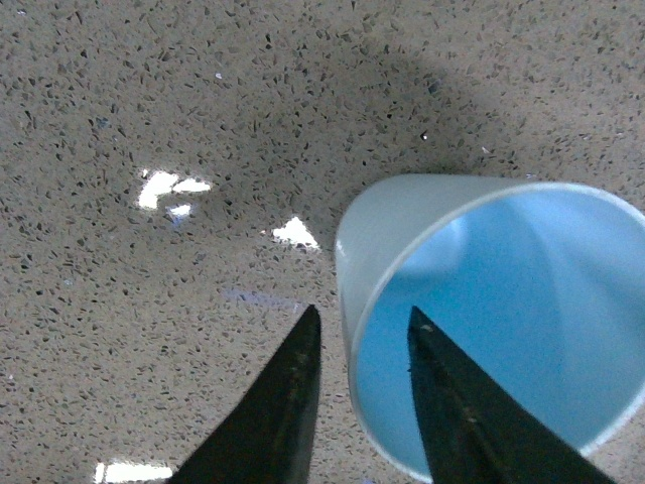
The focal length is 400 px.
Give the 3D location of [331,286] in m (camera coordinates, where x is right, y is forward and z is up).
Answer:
(0.004, 0.172, -0.017)

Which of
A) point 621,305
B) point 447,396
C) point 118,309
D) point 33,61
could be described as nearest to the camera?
point 447,396

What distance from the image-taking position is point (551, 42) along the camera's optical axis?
155 mm

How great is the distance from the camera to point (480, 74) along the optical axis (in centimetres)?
15.4

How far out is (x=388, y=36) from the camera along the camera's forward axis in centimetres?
14.5

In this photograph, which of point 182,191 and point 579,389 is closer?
point 579,389

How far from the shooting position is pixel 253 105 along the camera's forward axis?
145 mm

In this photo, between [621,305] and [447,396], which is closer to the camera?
[447,396]

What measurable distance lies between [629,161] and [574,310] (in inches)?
4.16

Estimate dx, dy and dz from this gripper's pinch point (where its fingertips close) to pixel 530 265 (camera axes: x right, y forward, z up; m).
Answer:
(0.059, 0.032, 0.012)

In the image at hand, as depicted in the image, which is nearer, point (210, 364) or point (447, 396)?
point (447, 396)

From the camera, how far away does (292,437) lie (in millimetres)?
64

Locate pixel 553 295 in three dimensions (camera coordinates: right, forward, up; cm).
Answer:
(7.1, 12.2, -1.5)

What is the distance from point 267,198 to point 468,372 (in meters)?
0.104

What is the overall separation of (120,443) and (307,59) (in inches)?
7.15

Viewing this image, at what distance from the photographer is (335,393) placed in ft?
0.626

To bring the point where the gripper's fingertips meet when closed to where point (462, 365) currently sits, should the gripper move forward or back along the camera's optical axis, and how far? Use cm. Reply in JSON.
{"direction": "back", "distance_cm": 2.5}

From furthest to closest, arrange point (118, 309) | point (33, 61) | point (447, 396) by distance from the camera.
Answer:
1. point (118, 309)
2. point (33, 61)
3. point (447, 396)

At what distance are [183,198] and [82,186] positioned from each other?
0.035 m

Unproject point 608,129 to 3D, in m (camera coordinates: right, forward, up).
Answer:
(0.122, 0.170, 0.050)

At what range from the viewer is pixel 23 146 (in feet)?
0.448

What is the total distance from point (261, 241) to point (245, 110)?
0.050m

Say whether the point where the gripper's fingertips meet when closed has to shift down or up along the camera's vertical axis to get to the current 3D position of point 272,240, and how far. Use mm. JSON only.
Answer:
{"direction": "up", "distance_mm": 21}

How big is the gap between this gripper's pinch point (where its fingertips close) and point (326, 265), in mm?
69

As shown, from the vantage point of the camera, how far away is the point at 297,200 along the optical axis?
0.519ft

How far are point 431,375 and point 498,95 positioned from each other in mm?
124

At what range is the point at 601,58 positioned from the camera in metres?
0.160
